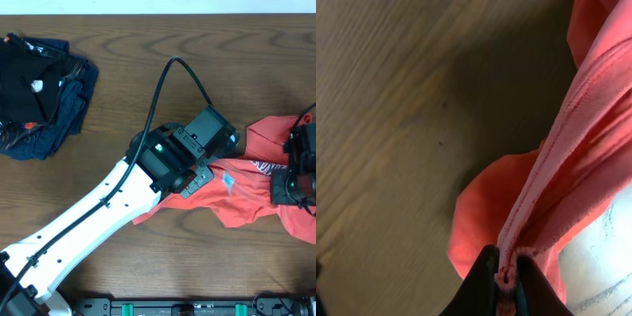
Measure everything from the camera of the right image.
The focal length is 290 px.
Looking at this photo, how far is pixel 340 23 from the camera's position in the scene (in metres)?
0.315

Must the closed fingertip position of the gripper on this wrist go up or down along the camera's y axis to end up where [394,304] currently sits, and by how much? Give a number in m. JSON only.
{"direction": "down", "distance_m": 0.130}

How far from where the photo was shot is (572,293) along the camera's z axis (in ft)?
0.864

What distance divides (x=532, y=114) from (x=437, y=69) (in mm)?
103

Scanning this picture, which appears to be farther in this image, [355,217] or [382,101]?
[355,217]

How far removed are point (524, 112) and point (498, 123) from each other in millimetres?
26

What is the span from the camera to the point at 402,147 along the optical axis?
30.5cm

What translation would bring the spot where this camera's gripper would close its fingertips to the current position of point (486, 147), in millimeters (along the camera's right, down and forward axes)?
(3, -44, 181)

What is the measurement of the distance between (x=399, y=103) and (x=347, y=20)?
0.104m

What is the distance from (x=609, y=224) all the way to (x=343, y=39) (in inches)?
12.84

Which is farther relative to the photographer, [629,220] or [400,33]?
[400,33]

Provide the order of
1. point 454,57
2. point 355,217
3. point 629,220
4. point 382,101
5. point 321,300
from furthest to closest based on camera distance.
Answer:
1. point 321,300
2. point 355,217
3. point 382,101
4. point 454,57
5. point 629,220

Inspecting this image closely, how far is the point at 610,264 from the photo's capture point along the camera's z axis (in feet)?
0.816

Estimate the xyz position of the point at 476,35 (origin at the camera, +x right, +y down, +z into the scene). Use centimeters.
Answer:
(0.4, -11.5, 26.8)

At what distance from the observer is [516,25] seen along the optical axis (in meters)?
0.255

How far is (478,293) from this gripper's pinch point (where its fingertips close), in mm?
34

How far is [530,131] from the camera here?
26.1 cm

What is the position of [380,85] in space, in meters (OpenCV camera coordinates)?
(-0.095, -0.075, 0.307)

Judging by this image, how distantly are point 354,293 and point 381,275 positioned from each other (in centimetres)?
4.6

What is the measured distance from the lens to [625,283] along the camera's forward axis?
246 mm

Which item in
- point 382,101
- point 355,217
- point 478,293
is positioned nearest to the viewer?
point 478,293

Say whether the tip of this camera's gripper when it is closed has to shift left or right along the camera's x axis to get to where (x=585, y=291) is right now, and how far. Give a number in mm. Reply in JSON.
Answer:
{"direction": "right", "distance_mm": 95}

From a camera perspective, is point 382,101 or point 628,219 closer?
point 628,219

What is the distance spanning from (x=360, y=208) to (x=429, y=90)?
0.153 m

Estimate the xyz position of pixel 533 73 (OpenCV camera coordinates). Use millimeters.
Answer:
(54, -77, 255)

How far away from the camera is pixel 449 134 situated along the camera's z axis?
0.287 metres

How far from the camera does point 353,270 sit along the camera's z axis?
0.342 meters
